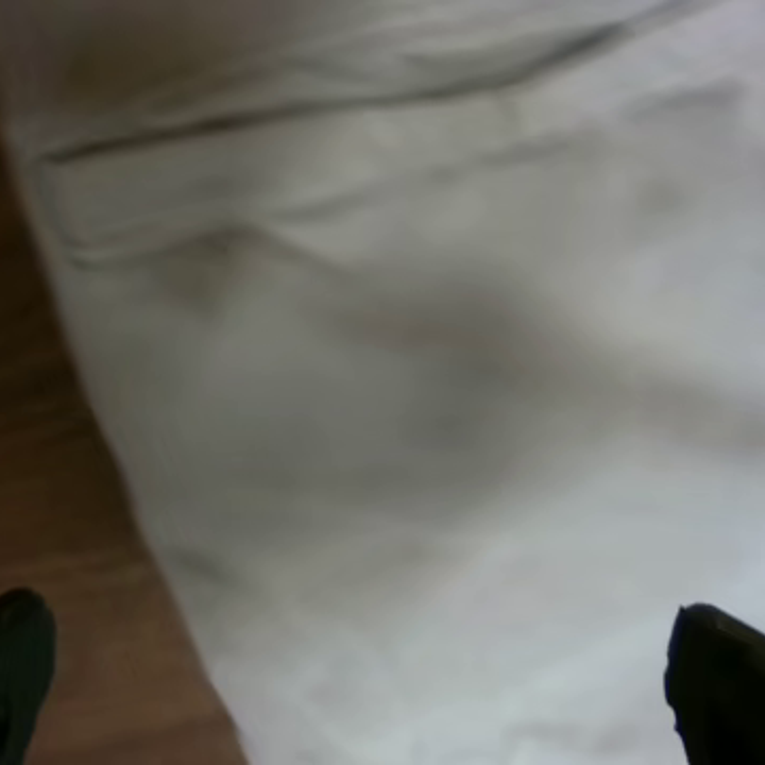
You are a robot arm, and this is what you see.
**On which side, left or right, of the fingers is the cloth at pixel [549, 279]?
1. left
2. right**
2.

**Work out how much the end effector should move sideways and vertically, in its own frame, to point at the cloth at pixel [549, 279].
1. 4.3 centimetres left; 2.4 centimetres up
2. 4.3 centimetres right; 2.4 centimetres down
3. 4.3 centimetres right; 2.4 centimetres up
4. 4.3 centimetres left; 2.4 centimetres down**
3.

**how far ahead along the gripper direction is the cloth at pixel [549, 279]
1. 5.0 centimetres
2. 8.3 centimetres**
2.

